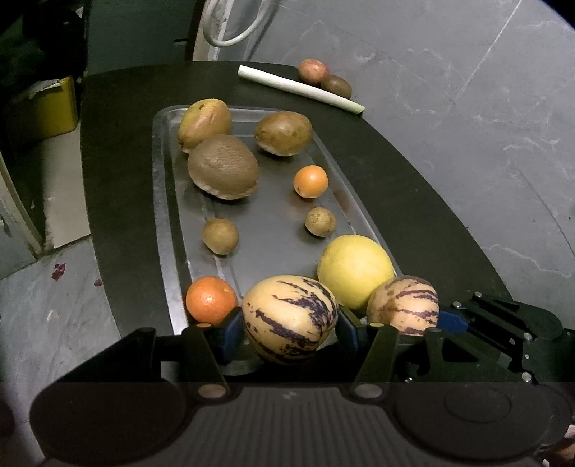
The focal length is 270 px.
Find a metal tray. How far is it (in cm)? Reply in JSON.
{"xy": [276, 245], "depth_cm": 22.9}
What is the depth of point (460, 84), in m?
0.299
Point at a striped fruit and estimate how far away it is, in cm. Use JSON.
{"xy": [406, 304], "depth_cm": 14.2}
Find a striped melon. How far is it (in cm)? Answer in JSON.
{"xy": [290, 313], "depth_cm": 12.6}
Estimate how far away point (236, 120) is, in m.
0.309
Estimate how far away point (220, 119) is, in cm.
23.1
